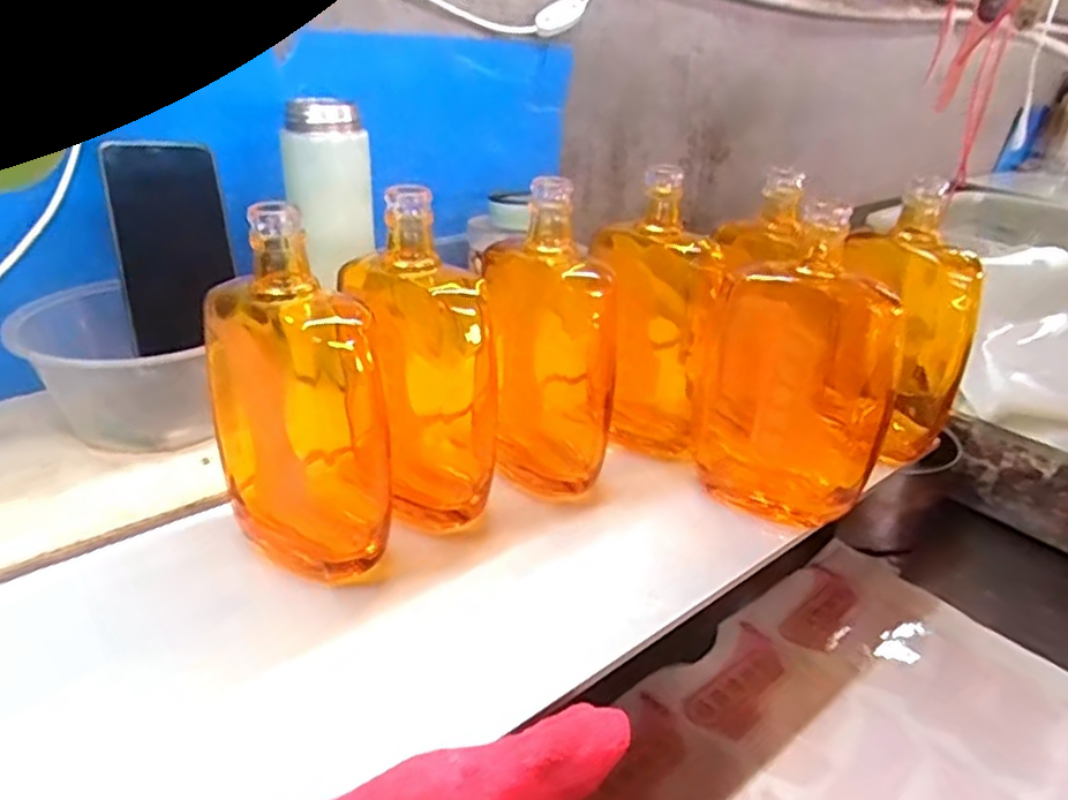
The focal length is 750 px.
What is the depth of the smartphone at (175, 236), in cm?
54.6
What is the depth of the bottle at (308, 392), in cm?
39.6
